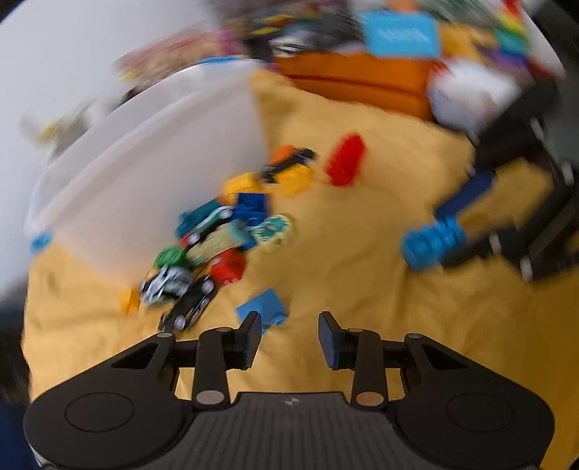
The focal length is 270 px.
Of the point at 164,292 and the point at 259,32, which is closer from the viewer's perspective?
the point at 164,292

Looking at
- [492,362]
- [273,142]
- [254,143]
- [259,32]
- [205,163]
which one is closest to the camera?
[492,362]

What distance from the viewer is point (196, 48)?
430 millimetres

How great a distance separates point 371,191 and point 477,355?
17.4 centimetres

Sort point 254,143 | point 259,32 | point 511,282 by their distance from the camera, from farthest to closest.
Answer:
point 259,32 > point 254,143 > point 511,282

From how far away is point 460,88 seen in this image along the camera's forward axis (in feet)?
0.788

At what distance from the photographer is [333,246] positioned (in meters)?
0.219

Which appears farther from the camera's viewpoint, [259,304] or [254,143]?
[254,143]

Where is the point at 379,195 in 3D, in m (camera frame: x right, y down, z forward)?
(0.085, -0.058, 0.238)

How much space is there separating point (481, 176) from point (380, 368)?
0.153 metres

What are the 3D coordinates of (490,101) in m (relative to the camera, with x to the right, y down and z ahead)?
(0.247, -0.190, 0.217)

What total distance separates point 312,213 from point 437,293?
133 millimetres

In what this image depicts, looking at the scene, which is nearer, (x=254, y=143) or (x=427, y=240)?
(x=427, y=240)

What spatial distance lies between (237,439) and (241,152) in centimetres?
28.0

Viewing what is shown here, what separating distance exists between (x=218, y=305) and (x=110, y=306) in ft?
0.483

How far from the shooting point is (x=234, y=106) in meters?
0.235

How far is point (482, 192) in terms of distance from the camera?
0.150 meters

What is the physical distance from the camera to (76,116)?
0.411 metres

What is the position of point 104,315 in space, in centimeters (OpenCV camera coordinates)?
(-20.2, 6.3, 24.1)

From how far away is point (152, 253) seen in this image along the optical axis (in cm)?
25.7

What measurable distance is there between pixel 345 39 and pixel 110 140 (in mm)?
402

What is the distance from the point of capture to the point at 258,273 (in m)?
0.224

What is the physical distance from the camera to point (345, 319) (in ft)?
0.589
